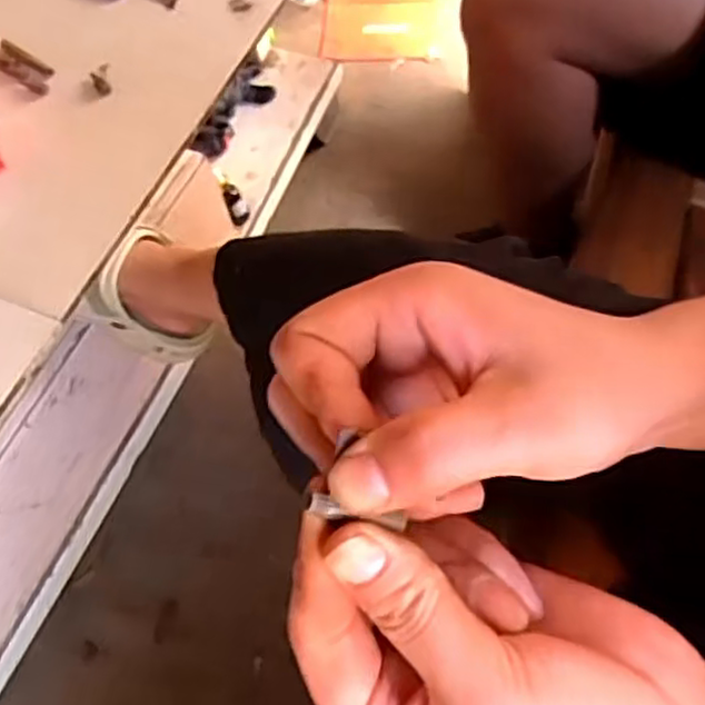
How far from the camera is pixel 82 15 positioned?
0.685m

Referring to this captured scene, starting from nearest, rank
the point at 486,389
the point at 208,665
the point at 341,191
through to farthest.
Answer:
1. the point at 486,389
2. the point at 208,665
3. the point at 341,191

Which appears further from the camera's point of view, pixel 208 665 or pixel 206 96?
pixel 208 665

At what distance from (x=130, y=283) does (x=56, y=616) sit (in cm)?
42.8

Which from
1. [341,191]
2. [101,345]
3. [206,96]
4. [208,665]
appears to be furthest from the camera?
[341,191]

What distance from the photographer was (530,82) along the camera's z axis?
64.0 centimetres

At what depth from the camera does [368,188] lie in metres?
1.109

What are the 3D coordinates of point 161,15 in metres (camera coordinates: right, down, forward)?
(-0.181, -0.321, 0.681)

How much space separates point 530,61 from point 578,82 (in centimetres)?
4.7

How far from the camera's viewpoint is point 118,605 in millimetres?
906

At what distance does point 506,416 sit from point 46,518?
0.704 metres

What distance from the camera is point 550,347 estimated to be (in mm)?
223

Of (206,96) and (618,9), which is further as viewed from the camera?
(206,96)

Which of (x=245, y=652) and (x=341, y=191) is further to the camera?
(x=341, y=191)

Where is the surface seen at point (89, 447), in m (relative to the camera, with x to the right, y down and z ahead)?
(-0.275, 0.090, 0.856)

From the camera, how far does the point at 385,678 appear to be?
0.765 ft

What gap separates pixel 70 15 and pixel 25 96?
0.341 ft

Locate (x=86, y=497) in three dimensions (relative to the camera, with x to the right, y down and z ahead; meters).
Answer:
(-0.279, 0.142, 0.867)

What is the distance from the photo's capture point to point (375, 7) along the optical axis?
4.090ft

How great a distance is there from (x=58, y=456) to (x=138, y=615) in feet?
0.671

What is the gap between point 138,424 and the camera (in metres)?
0.910

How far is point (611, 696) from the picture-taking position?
0.215 meters

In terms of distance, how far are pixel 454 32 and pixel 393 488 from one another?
1150 mm
